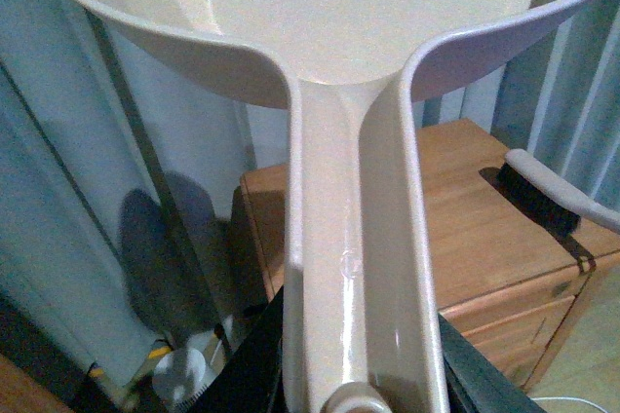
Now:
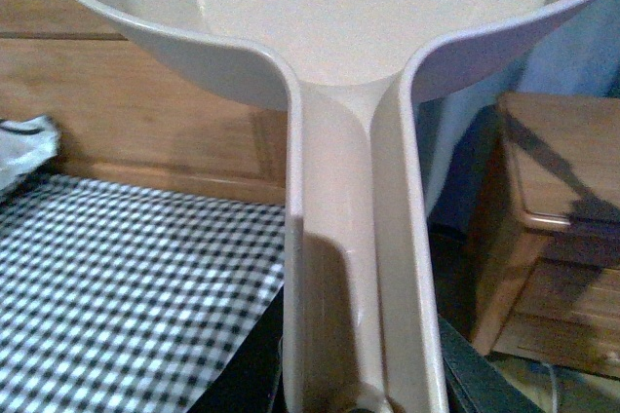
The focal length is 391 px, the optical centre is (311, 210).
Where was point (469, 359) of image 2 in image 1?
on the gripper
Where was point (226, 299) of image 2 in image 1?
hidden
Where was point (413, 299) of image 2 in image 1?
on the gripper
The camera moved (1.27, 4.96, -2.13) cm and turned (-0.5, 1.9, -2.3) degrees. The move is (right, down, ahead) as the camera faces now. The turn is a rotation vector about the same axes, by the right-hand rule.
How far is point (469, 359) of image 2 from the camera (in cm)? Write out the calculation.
Same point in image 1: it moves with the camera, so can't triangulate
Estimated depth ≈ 7.2 cm
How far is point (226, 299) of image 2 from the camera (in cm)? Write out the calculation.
Same point in image 1: hidden, so can't triangulate
Estimated depth ≈ 48.4 cm
